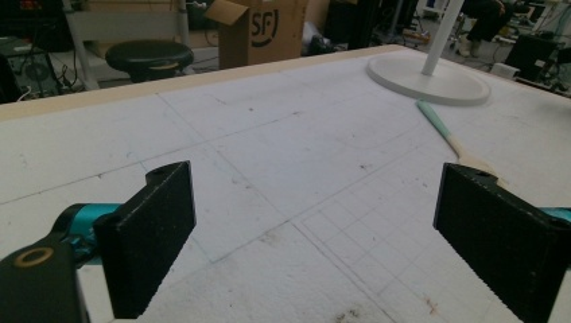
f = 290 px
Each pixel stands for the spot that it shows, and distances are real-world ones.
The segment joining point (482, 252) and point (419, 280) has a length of 12.8 cm.
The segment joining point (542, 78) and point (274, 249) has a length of 376.9 cm.
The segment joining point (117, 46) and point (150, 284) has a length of 127.8 cm.
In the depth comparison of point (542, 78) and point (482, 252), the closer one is point (482, 252).
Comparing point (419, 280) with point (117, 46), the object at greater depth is point (117, 46).
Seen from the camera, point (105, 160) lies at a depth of 25.2 cm.
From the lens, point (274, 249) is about 19.6 cm away.
